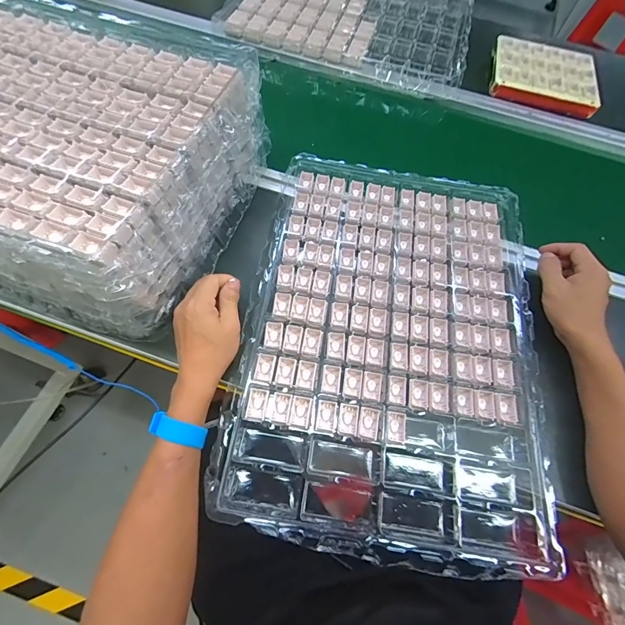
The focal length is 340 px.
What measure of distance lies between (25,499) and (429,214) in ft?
4.045

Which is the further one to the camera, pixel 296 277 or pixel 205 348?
pixel 296 277

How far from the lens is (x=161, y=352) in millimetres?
424

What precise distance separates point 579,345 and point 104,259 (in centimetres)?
52.6

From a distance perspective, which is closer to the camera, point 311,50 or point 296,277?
point 296,277

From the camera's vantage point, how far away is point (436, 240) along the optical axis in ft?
1.652

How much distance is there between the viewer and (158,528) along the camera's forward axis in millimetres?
285

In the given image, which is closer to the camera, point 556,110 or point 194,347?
point 194,347

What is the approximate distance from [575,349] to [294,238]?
387mm

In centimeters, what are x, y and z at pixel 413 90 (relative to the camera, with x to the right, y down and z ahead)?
(19.5, -42.9, 66.0)

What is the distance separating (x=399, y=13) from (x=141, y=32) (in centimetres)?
59.5

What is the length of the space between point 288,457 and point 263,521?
0.067 m

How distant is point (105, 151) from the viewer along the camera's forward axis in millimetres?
369

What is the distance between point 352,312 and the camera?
44.8 centimetres

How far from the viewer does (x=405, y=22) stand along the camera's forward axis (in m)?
0.753

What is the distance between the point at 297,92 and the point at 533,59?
0.494 m

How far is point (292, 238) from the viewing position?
0.493m

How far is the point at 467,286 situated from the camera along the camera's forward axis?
0.466 meters

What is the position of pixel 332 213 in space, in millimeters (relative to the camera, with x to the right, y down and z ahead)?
(30, -149, 512)

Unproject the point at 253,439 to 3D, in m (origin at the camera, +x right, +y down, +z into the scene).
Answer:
(-0.067, 0.143, 0.387)

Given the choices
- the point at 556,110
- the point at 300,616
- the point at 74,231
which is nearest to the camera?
the point at 74,231

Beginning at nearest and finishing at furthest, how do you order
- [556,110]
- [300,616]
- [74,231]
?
1. [74,231]
2. [300,616]
3. [556,110]

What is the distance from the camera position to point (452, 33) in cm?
75.2
